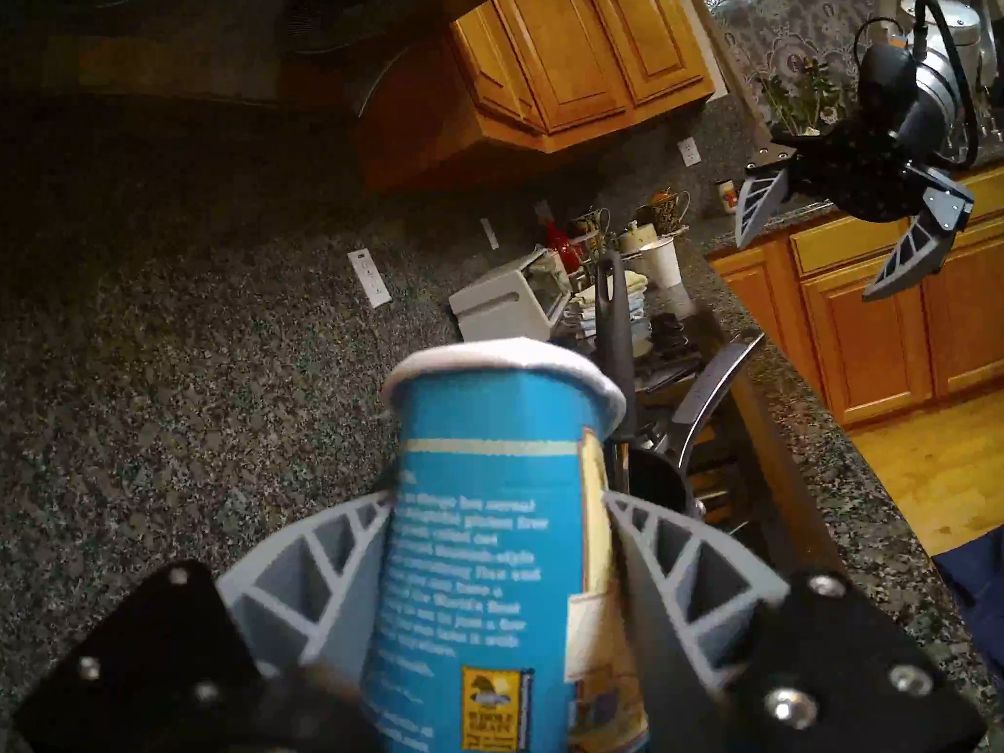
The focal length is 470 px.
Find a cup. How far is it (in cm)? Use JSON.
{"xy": [498, 677], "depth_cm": 8.3}
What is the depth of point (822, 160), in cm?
29.7
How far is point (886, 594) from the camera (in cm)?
23.7
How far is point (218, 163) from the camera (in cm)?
61.6
